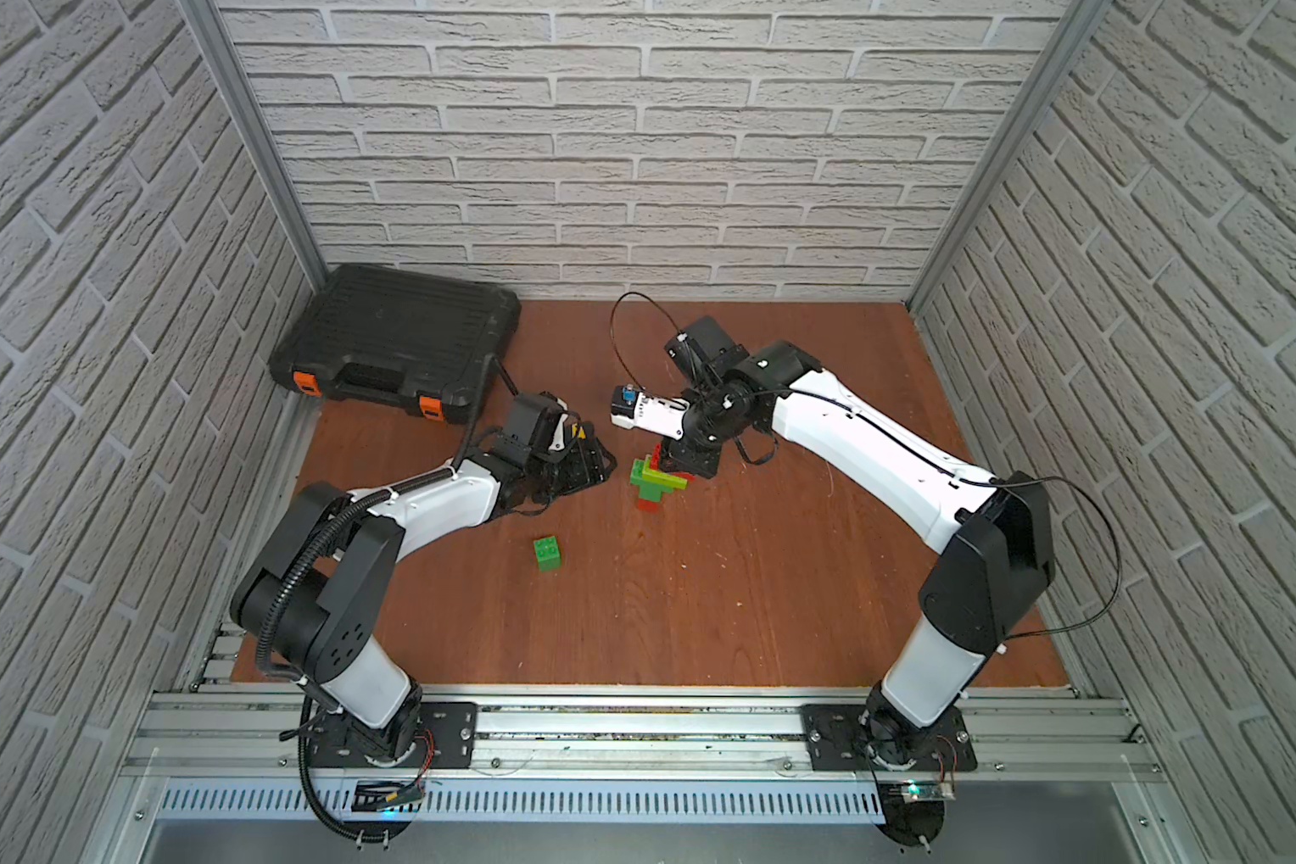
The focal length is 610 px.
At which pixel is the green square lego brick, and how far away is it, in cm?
(547, 549), 87.4 cm
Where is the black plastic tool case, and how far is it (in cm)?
(426, 345), 107.5 cm
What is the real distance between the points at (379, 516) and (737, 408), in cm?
34.0
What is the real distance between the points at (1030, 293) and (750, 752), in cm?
78.1
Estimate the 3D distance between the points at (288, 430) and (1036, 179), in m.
1.29
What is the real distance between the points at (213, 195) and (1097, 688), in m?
1.41
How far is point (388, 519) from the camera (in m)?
0.50
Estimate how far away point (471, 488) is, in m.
0.62
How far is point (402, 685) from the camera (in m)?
0.64
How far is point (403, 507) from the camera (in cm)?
52.6
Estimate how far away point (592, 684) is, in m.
0.80
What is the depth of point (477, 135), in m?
1.00
